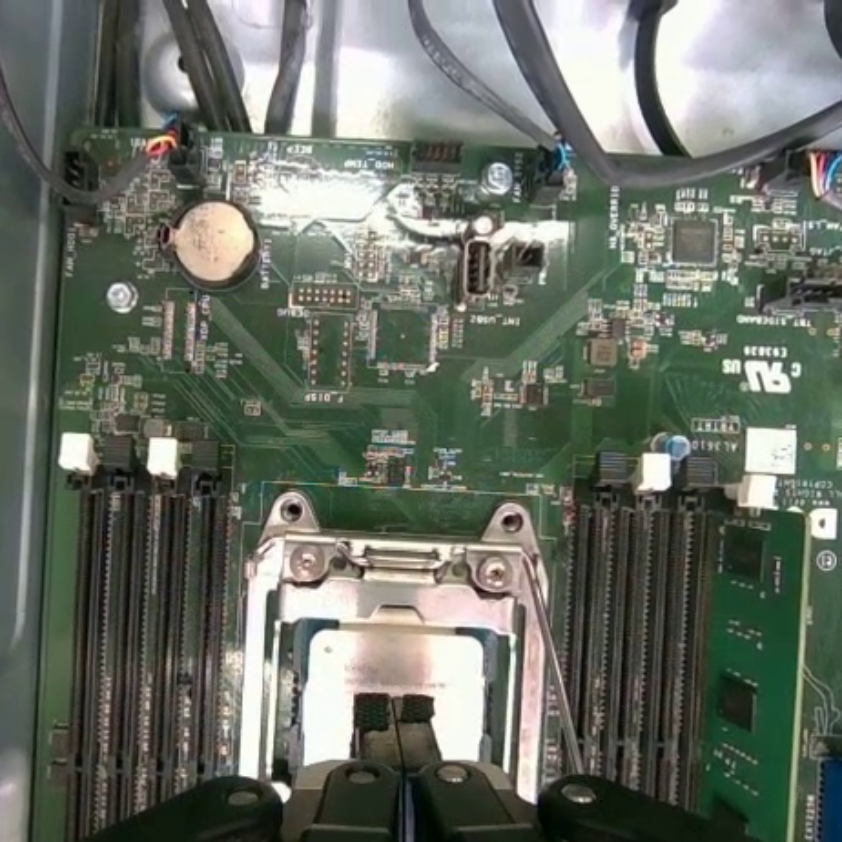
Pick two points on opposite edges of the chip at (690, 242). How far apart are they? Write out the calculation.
Actual span ≈ 1.2 cm
Opposite edges: (671, 242), (717, 242)
Apparent span = 717 − 671 = 46 px
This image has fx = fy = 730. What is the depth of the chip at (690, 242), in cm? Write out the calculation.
Distance = focal length × actual span / apparent span = 730 × 1.2 / 46 = 19.0 cm
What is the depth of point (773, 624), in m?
0.158
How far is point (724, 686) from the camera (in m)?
0.171
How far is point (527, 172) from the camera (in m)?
0.185
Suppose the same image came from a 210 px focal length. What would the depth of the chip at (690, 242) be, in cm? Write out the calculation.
Distance = focal length × actual span / apparent span = 210 × 1.2 / 46 = 5.5 cm
